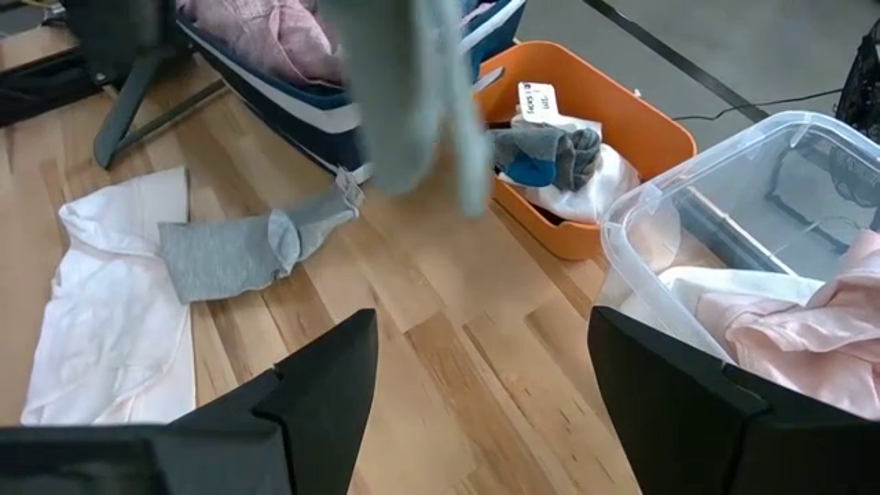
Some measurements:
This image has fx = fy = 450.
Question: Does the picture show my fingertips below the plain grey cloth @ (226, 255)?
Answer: Yes.

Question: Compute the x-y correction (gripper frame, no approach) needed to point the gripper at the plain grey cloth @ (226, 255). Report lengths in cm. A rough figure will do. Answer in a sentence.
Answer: In the gripper's own frame, pointing the fingers straight at the plain grey cloth @ (226, 255) calls for a shift of 21 centimetres left and 9 centimetres down.

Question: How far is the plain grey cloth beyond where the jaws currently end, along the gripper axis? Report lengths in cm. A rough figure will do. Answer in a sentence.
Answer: In the pointing direction, the distance still to close between the jaws and the plain grey cloth is 28 centimetres.

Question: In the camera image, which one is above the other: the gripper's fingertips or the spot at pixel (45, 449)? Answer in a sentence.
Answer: In the camera image, the gripper's fingertips are above the spot at pixel (45, 449).

